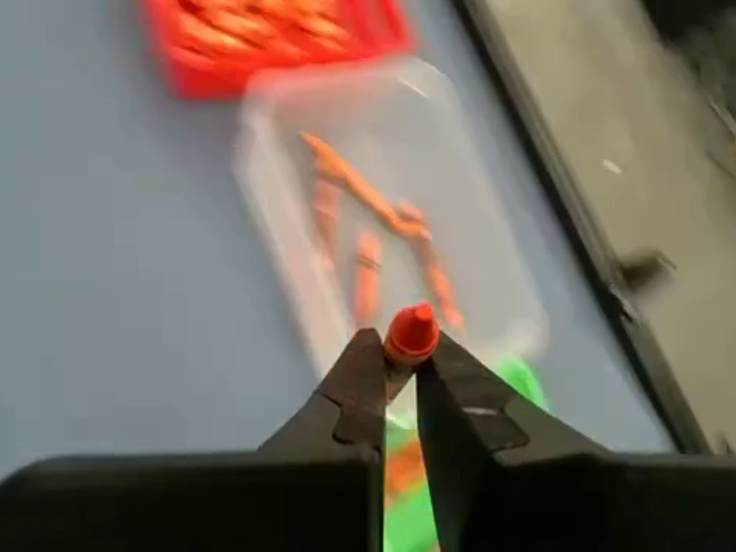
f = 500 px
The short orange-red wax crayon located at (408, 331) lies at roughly 9.1 cm from the camera.
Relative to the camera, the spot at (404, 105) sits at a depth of 33.2 cm.
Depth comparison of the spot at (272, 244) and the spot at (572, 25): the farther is the spot at (572, 25).
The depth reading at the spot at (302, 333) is 29.2 cm.
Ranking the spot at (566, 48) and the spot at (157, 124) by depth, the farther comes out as the spot at (566, 48).
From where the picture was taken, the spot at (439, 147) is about 32.7 cm away.
